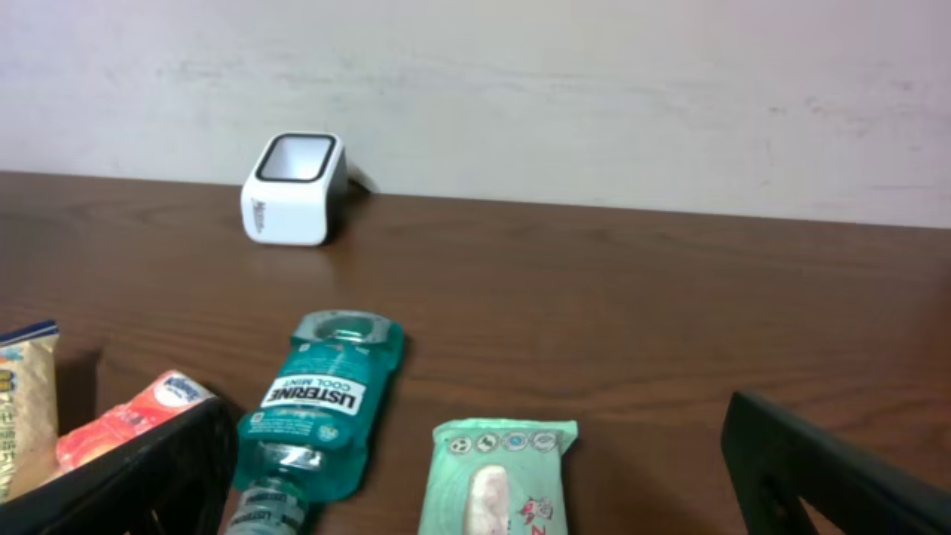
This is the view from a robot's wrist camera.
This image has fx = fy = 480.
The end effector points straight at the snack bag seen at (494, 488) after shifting 1.0 cm right and 12.2 cm down.
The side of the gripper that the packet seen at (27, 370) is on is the left.
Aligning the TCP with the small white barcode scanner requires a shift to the left.
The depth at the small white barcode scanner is 47.6 cm.
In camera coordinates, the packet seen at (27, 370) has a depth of 28.4 cm.
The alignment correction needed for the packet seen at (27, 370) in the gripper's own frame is 26.5 cm left and 10.4 cm down.
